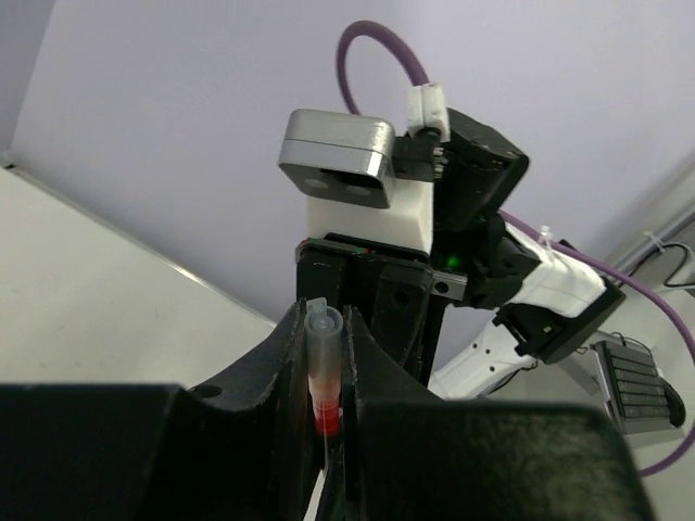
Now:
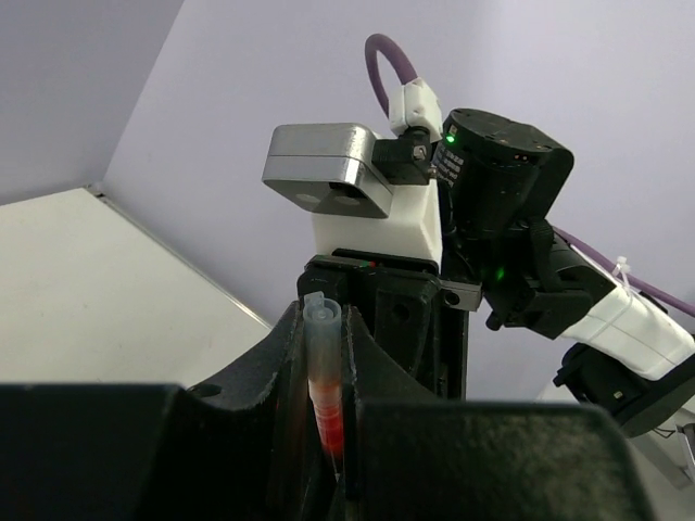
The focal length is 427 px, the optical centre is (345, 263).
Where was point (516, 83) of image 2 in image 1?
[443, 30]
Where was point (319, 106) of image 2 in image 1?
[246, 60]
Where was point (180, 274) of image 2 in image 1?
[116, 245]
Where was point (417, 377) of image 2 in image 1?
moved
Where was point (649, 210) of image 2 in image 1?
[567, 152]
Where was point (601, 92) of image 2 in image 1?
[522, 39]
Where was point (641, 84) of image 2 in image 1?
[558, 30]
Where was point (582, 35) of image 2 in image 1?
out of view
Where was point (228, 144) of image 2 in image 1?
[151, 104]
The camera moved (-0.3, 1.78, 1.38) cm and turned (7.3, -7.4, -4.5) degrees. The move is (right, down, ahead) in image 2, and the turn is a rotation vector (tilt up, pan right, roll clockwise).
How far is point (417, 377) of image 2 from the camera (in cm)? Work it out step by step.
Match in image 1: it moved, so can't triangulate
Depth by eye ≈ 17.4 cm
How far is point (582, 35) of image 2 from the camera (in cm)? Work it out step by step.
Match in image 1: out of view, so can't triangulate
Depth by eye ≈ 60.2 cm
